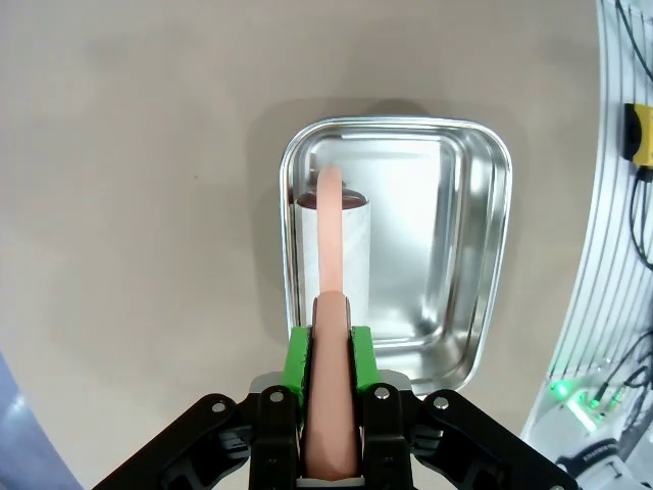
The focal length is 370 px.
Q1. how far apart the spot at pixel 567,334 and the spot at pixel 38,134
In centimeters, please. Just the number.
A1. 69.4

Q2. For this image, determine the depth of the spot at pixel 39,298. In centimeters, please. Just the number.
A2. 27.1

Q3. distance from camera to the spot at pixel 512,260, in centimeters? Just the number.
A3. 26.7

Q4. Quick one: how much further out is the spot at pixel 6,257 than the spot at pixel 38,134, in centimeters? Just the number.
A4. 3.6

Q5. Let me know the depth of the spot at pixel 460,130. In centimeters, please. Just the number.
A5. 19.5

